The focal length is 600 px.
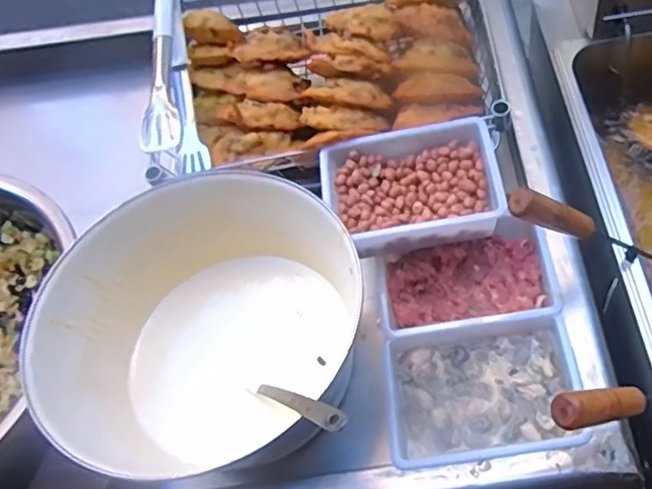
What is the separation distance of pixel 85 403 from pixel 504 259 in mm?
407

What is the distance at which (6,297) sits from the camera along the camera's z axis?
69.1cm

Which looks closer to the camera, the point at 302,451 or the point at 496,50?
the point at 302,451

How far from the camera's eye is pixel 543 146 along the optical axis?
0.648 m

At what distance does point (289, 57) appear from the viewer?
733 mm

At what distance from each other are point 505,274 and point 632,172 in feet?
0.811

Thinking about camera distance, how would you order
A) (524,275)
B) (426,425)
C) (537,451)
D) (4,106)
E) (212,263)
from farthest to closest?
(4,106) → (212,263) → (524,275) → (426,425) → (537,451)

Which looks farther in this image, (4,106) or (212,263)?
(4,106)

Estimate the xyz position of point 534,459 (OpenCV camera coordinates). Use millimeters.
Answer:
(178, 183, 481)

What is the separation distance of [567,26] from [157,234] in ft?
1.836

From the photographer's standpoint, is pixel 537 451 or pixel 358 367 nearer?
pixel 537 451

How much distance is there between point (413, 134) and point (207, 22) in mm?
332

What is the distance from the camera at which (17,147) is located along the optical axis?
103.2 cm

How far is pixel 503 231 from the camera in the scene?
0.605 metres

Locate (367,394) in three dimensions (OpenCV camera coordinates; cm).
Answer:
(4.6, 15.1, 60.1)

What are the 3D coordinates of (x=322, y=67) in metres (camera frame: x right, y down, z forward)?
(0.003, -0.204, 0.706)

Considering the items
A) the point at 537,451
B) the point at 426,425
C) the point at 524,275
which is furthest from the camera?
the point at 524,275

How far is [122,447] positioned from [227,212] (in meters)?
0.234

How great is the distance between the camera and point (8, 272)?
734 millimetres

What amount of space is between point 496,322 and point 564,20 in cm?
44.4

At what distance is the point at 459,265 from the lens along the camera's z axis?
2.041 feet

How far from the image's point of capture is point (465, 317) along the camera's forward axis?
575 millimetres

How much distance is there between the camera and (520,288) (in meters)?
0.587
